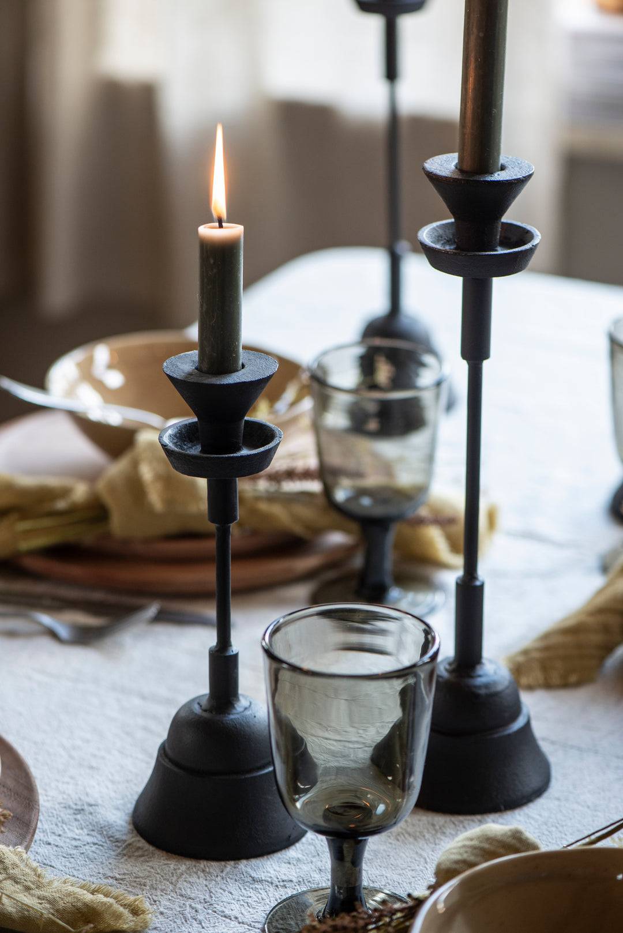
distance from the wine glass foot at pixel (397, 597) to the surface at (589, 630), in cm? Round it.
approx. 13 cm
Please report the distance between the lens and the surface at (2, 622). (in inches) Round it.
approx. 40 in
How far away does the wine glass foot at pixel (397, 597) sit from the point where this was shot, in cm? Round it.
approx. 103 cm
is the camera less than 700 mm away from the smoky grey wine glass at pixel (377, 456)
no
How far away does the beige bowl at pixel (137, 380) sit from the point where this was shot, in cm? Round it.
approx. 123 cm
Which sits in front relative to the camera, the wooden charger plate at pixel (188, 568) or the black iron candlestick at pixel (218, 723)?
the black iron candlestick
